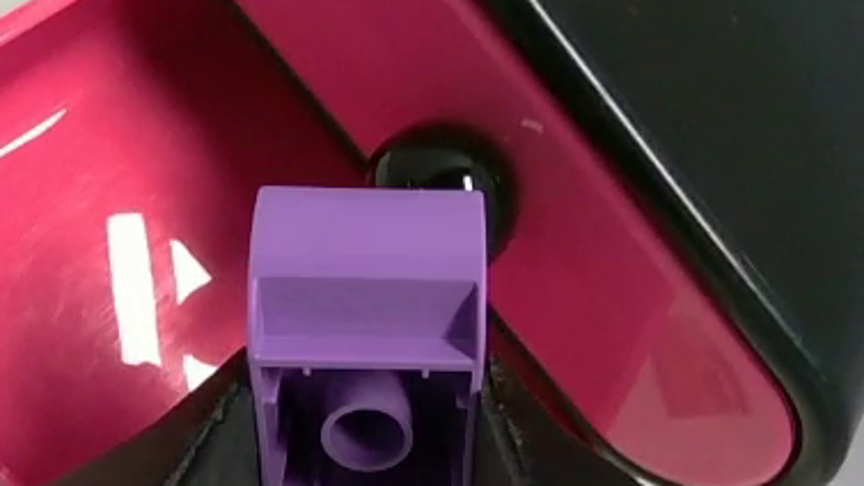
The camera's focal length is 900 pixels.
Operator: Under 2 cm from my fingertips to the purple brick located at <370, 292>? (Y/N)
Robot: N.
